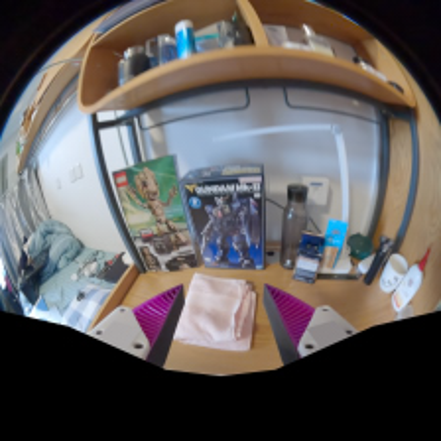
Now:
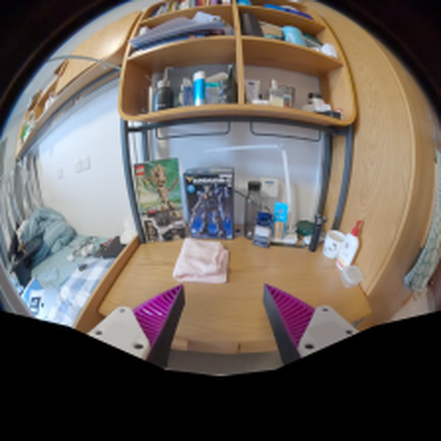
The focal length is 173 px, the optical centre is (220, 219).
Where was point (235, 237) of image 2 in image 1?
[267, 265]
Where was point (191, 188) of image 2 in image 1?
[196, 201]
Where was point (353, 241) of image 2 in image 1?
[417, 276]
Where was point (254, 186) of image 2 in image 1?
[297, 193]
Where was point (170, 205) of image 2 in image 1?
[169, 226]
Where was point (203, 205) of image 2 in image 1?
[218, 227]
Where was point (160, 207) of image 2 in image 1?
[156, 229]
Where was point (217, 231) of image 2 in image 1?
[241, 260]
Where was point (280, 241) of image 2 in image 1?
[330, 271]
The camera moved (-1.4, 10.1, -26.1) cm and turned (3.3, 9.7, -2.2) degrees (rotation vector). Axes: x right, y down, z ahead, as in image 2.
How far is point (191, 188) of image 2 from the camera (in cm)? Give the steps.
Same point in image 1: (196, 201)
Lens distortion: small
Without the rotation = (196, 201) rotated by (-3.3, -9.7, 2.2) degrees = (166, 209)
Disparity in x = 166 - 191 = -25 px
Pixels from centre = 166 - 220 = -54 px
Depth = (focal length × move right - pixels from centre × move ahead) / disparity = (173 × (-1.4) - (-54) × (-26.1)) / (-25) = (-242.2 - 1409.4) / (-25) = -1651.6 / (-25) = 66.1 cm
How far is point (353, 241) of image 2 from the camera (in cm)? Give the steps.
Same point in image 1: (417, 276)
Lens distortion: too large to triangulate
Depth ≈ 47.7 cm
